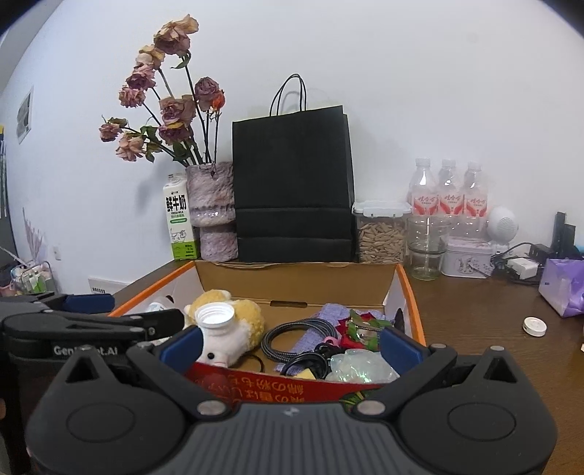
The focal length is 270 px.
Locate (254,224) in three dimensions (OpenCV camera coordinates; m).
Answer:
(-0.084, -0.085, 0.592)

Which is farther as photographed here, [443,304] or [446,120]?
[446,120]

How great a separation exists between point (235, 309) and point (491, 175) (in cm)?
61.7

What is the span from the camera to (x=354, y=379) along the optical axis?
0.611ft

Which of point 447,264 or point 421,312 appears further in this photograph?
point 447,264

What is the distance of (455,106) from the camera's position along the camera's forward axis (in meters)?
0.459

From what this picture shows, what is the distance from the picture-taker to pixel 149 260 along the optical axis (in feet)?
2.945

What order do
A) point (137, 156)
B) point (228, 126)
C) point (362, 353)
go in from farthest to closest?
point (228, 126) > point (137, 156) > point (362, 353)

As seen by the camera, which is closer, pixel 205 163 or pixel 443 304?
pixel 443 304

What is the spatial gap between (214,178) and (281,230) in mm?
200

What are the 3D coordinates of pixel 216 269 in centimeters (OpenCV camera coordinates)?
(-12.6, 1.0, 43.9)

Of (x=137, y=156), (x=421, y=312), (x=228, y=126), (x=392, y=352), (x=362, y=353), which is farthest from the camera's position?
(x=228, y=126)

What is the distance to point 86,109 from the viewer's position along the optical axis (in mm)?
771

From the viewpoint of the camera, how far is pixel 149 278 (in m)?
0.593

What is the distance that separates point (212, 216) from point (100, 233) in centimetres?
73.0

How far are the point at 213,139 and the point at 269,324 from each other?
0.498 metres

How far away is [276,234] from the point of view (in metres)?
0.580

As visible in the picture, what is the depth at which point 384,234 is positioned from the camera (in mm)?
514

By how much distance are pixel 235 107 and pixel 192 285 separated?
48.4 centimetres

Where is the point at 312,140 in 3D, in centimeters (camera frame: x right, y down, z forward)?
(3.8, -24.1, 49.3)

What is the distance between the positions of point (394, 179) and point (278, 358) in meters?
0.482

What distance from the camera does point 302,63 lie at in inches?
20.84

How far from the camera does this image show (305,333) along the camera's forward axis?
0.340m
